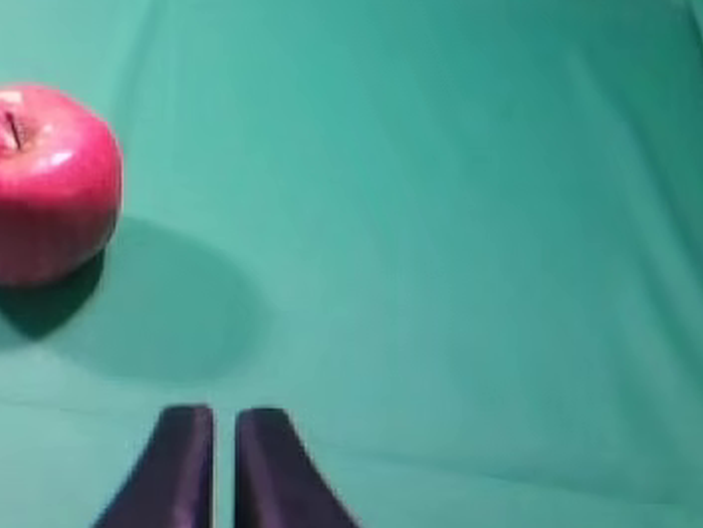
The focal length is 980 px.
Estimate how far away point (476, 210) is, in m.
0.451
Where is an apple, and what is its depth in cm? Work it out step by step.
Location: (22, 168)
Opposite edges: (19, 84), (19, 285)
Apparent size = 285 - 84 = 201 px
Actual size ≈ 8.0 cm
Distance = focal length × actual size / apparent size = 980 × 8.0 / 201 = 39.0 cm
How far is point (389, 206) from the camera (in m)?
0.452
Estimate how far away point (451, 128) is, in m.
0.494
